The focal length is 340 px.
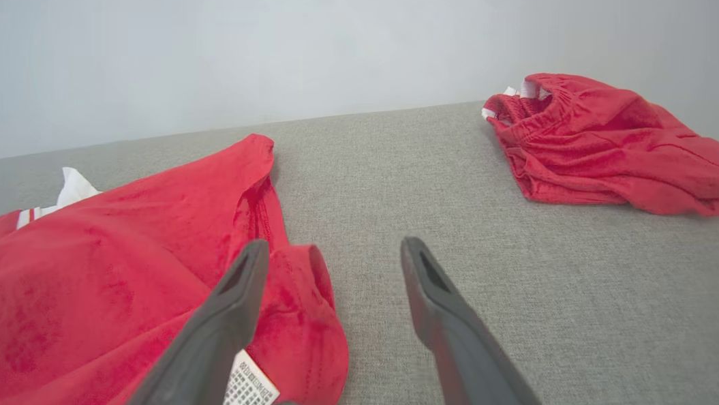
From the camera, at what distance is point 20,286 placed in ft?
0.580

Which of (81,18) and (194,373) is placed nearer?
(194,373)

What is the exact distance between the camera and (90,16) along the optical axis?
52.4 cm

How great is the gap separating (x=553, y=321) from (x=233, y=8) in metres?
0.574

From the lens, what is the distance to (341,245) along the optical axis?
23.4 cm

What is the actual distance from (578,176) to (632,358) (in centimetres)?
13.8

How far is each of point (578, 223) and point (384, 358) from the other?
0.167 meters

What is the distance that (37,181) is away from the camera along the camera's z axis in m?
0.370

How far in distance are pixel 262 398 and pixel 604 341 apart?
0.174 meters

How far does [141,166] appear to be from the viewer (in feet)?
1.208

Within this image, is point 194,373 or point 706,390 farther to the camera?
point 706,390

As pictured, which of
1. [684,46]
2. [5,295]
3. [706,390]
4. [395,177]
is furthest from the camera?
[684,46]

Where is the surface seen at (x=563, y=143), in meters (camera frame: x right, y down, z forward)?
(0.150, -0.043, 0.252)

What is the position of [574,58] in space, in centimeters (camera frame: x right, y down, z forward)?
(33.0, -22.1, 53.5)

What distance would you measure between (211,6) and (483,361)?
60.9cm

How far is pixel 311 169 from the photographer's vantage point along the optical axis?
31.9cm

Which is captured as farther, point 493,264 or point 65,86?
point 65,86

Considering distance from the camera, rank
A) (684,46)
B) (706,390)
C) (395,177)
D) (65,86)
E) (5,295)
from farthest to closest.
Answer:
(65,86) → (684,46) → (395,177) → (5,295) → (706,390)

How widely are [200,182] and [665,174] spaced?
0.347 m

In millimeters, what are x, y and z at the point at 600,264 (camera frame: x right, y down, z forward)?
(150, 38, 204)

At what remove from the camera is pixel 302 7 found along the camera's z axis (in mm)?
514

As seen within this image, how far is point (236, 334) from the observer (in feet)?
0.254

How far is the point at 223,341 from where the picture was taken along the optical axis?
70 mm
